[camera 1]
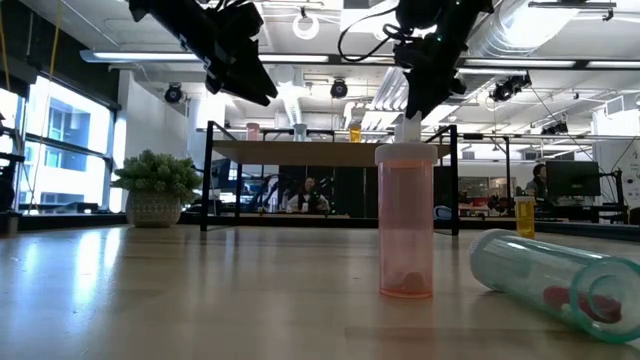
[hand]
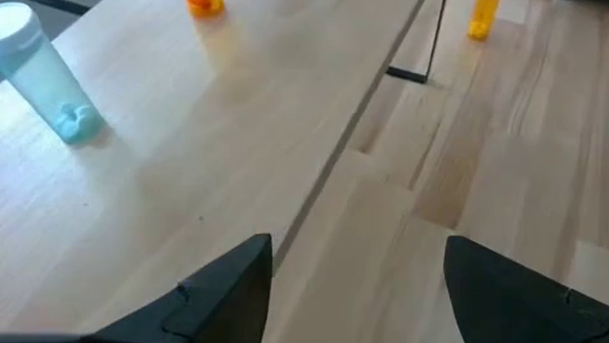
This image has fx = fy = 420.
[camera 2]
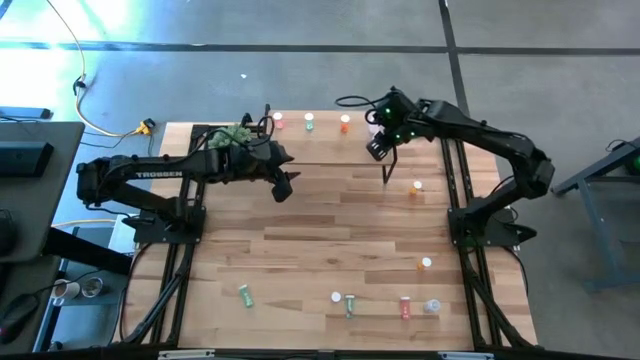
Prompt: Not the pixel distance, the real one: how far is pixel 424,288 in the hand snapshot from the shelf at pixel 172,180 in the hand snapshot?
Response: 20.0 centimetres.

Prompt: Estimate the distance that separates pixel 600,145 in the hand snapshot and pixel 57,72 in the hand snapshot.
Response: 41.1 centimetres.

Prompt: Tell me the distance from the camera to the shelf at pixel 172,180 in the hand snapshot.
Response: 19.5 centimetres.

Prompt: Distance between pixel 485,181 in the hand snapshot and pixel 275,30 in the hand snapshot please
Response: 21.8 centimetres.

